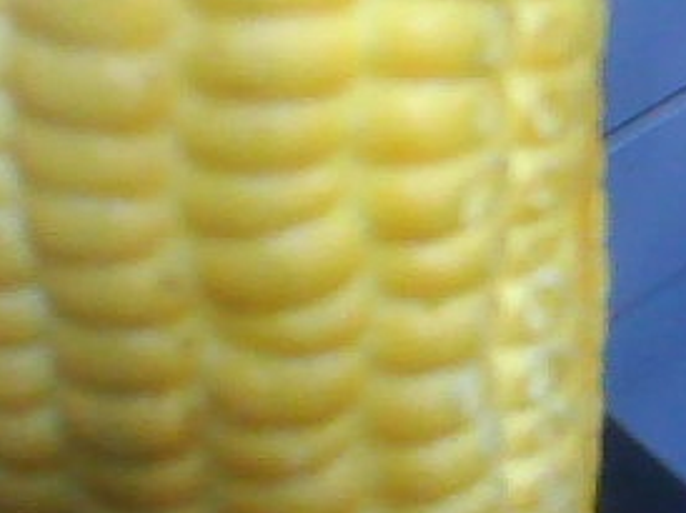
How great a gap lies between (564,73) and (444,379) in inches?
0.80

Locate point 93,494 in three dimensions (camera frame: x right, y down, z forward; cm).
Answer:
(-1.4, 1.4, 7.2)

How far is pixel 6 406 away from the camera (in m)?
0.071

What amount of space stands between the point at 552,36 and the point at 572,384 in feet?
0.077

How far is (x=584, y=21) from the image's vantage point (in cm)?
7.8

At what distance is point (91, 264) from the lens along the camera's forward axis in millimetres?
65

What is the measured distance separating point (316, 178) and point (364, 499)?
2.0 cm

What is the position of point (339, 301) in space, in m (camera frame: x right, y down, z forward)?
(0.000, 0.003, 0.070)

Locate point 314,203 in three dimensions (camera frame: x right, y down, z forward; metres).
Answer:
(-0.002, -0.003, 0.068)

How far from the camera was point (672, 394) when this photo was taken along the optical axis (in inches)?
54.71

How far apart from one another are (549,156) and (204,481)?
1.14 inches

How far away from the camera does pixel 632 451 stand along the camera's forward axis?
0.103m

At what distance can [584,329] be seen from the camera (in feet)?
0.280

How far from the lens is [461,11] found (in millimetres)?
68

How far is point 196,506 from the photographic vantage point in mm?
72

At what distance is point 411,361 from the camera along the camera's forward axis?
0.073 meters

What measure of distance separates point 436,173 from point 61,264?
0.84 inches
